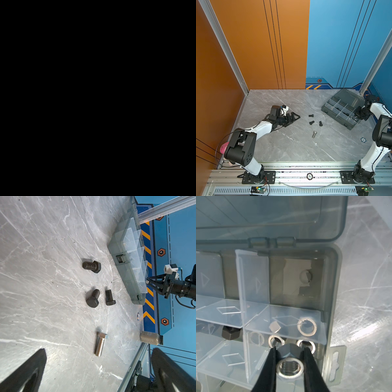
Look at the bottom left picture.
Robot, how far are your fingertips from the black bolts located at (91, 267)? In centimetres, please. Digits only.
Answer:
17.6
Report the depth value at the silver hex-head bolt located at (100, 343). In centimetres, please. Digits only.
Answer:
26.2
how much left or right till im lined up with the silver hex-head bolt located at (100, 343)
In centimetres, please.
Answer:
0.6 right
